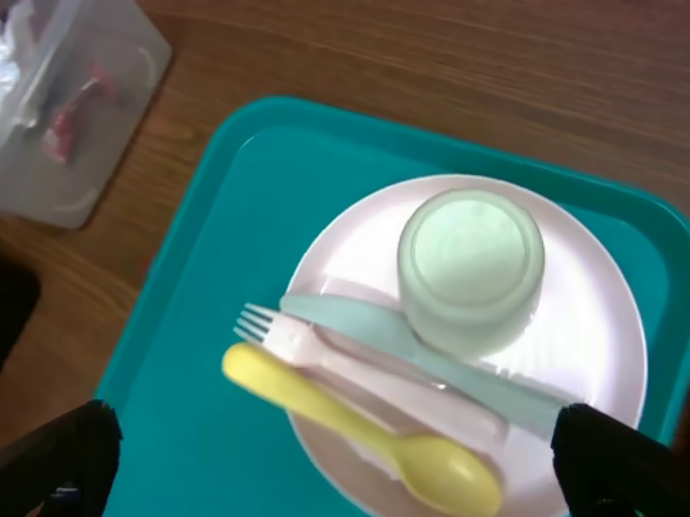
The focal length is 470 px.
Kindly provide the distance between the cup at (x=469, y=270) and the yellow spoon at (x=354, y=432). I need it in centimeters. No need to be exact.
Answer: about 11 cm
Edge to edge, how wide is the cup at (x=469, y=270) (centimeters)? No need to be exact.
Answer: about 6 cm
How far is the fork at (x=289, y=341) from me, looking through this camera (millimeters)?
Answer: about 260 mm
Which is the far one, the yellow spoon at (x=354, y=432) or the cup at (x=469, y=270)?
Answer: the yellow spoon
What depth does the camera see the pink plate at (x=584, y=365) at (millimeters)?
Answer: about 236 mm
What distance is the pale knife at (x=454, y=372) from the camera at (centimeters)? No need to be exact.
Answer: about 25 cm
